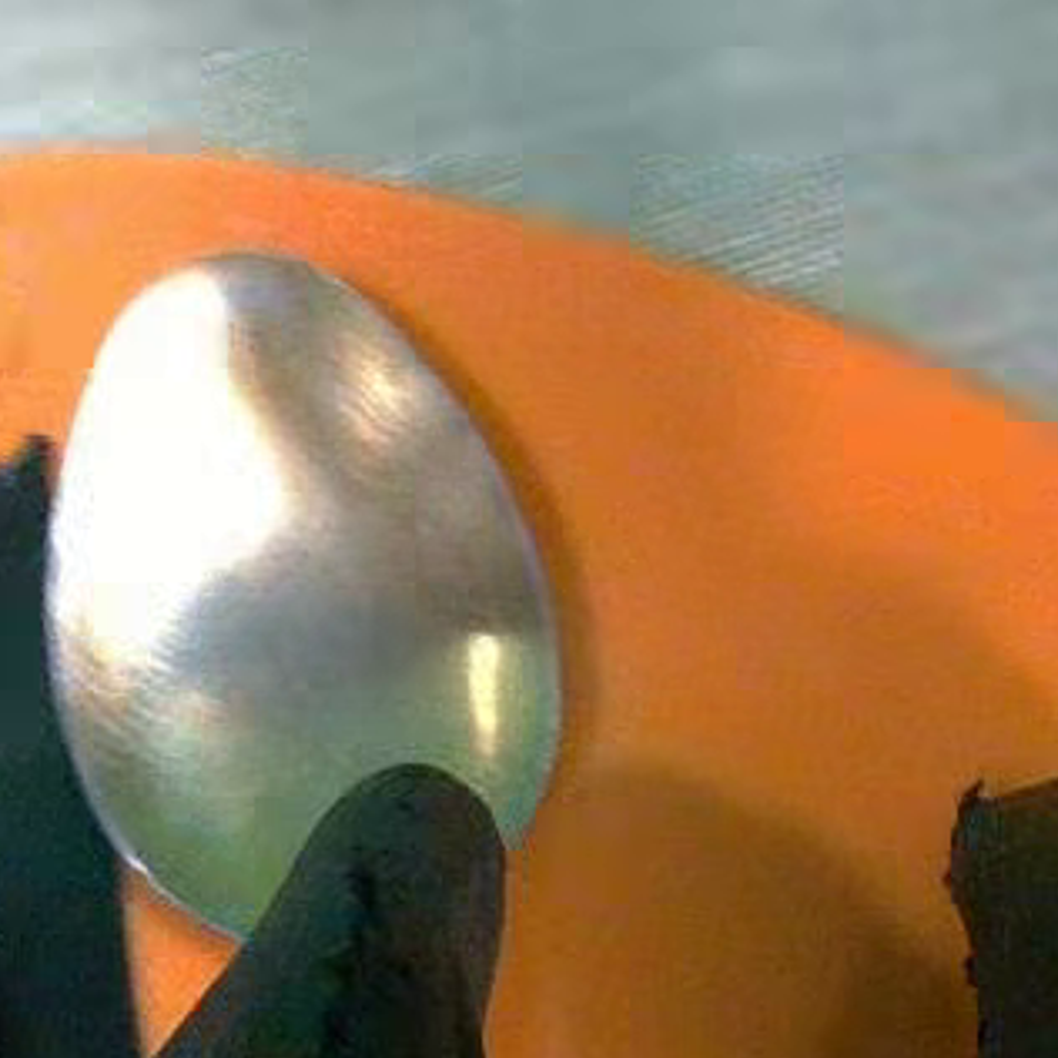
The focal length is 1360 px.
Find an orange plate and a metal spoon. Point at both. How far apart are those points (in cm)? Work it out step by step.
Orange plate: pixel (855, 590), depth ≈ 11.5 cm
Metal spoon: pixel (299, 590), depth ≈ 11.5 cm
Gap across the image ≈ 4.7 cm
Depth gap = 11.5 - 11.5 = 0.0 cm
Distance = √(gap across the image² + depth gap²) = √(4.7² + 0.0²) = 4.7 cm
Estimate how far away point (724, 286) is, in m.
0.13
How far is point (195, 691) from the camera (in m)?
0.12
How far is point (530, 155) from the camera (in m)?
0.14
